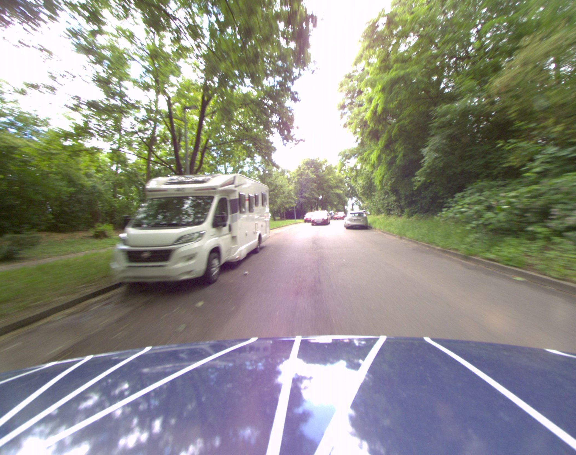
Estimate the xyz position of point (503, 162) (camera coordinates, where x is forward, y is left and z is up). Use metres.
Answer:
(8.43, -7.67, 2.31)

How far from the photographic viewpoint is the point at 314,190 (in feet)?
149

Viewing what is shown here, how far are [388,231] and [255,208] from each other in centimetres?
915

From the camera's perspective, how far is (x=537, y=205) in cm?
624

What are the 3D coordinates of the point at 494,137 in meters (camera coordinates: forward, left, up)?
(9.40, -8.23, 3.59)

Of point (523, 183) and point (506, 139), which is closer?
point (523, 183)

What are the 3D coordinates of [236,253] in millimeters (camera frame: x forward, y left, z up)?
(7051, 1405, -712)

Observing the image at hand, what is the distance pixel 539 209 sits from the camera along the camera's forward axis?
592 cm

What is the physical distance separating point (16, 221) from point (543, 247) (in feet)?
71.5

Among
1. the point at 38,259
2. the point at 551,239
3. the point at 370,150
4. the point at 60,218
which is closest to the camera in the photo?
the point at 551,239

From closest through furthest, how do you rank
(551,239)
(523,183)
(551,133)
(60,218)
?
(551,239) < (551,133) < (523,183) < (60,218)

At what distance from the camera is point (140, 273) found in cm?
497

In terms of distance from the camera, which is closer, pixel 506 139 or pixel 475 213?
pixel 475 213

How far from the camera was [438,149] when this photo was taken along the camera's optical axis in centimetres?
898

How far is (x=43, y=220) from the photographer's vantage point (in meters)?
14.6

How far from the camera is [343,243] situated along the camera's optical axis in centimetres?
1166

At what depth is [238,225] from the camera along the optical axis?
7.21 metres

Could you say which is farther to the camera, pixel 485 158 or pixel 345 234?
pixel 345 234

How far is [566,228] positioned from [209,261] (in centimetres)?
767

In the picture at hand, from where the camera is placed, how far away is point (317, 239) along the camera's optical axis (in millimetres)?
13807

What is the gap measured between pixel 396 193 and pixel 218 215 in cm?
1502

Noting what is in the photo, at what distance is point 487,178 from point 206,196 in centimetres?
1075

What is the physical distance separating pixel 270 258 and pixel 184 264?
4.48 m
